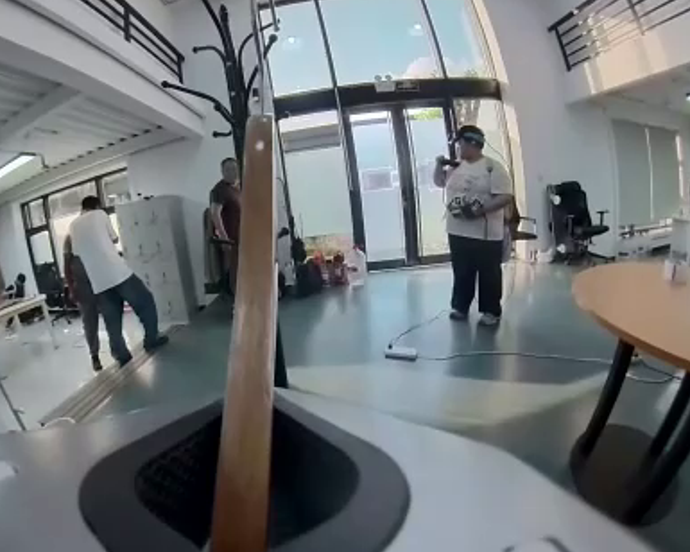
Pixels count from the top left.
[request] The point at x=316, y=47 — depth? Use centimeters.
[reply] Around 322.4 centimeters
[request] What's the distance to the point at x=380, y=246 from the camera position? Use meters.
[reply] Around 4.055 meters
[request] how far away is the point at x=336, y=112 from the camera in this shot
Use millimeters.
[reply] Around 3492 millimeters
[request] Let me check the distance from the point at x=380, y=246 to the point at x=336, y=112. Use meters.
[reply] Around 2.023 meters
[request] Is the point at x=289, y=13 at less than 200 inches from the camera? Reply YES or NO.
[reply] YES
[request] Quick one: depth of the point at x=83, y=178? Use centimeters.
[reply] Around 304.3 centimeters
